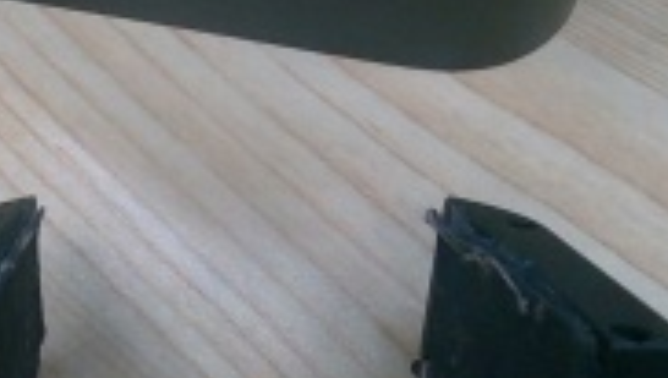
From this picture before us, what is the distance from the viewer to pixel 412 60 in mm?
140

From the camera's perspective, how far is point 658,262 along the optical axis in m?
0.127

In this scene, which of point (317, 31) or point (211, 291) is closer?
point (211, 291)

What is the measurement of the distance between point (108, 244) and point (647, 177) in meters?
0.083

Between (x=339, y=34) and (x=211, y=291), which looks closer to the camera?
(x=211, y=291)

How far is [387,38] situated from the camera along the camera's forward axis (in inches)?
5.38

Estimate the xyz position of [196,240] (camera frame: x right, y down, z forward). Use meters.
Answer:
(-0.021, 0.008, 0.118)

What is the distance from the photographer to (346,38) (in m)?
0.137

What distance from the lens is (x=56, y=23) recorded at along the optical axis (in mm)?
136

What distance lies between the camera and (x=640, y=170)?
0.136m

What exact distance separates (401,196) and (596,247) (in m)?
0.028

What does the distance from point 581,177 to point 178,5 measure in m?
0.070

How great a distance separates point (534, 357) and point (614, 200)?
0.062 metres

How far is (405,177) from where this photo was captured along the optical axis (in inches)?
5.07

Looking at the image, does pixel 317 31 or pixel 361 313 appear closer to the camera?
pixel 361 313

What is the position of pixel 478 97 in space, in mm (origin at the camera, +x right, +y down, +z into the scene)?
(23, -15, 139)

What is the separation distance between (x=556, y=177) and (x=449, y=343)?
0.050 metres

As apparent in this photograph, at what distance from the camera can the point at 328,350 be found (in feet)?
0.366

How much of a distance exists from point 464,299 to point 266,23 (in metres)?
0.067

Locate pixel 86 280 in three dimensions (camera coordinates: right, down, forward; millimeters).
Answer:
(-36, 13, 111)

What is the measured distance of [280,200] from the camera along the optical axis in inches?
4.86
